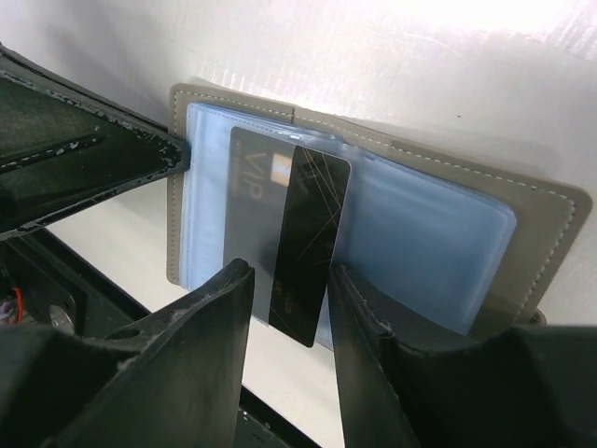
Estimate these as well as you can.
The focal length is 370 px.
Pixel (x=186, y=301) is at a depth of 9.5 cm.
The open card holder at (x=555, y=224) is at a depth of 11.6 cm.
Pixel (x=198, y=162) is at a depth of 16.4 cm.
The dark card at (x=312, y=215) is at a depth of 14.3 cm.
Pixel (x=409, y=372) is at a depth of 5.2 cm.
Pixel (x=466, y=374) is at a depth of 4.2 cm.
